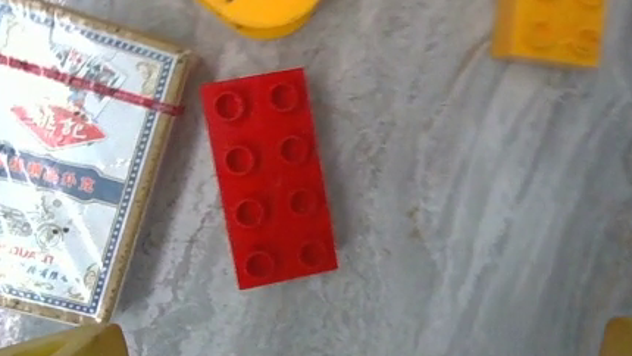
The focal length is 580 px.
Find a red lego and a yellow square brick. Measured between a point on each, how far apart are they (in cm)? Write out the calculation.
Red lego: at (260, 125), depth: about 17.3 cm
Yellow square brick: at (551, 3), depth: about 18.7 cm
Gap in the image plane: about 10.1 cm
Depth gap = 18.7 - 17.3 = 1.4 cm
Distance = sqrt(gap in the image plane^2 + depth gap^2) = sqrt(10.1^2 + 1.4^2) = 10.2 cm
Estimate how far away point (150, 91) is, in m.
0.169
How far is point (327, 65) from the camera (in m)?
0.194
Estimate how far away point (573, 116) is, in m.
0.210
